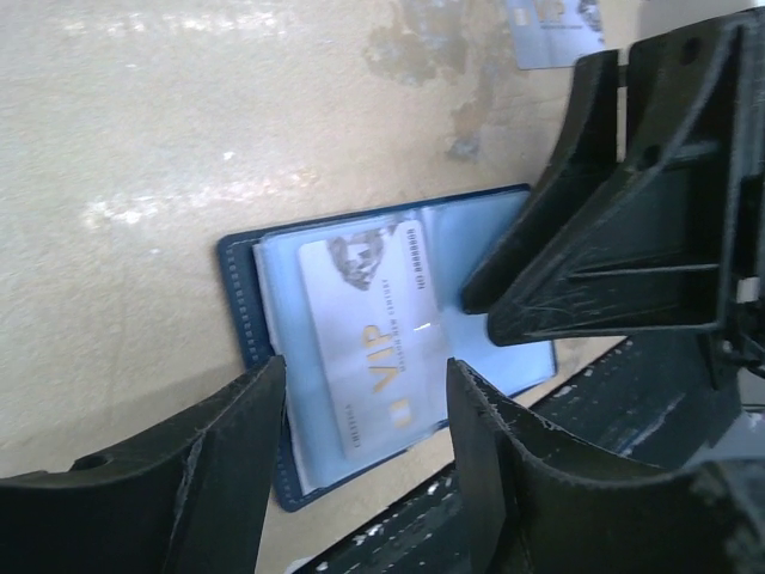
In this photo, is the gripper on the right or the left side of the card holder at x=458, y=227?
left
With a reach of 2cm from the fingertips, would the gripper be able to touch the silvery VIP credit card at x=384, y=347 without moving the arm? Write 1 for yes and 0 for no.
0
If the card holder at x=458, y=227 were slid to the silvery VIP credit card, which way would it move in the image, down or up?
down
